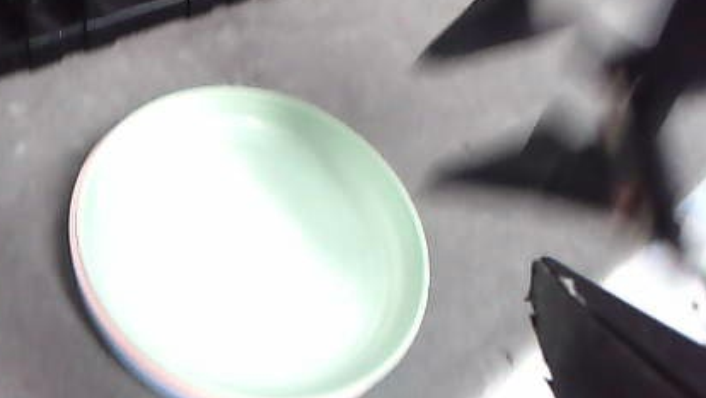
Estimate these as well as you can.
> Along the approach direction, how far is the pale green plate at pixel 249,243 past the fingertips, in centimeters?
31 centimeters
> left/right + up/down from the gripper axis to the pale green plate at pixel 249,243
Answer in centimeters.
1 centimeter to the left, 18 centimeters down
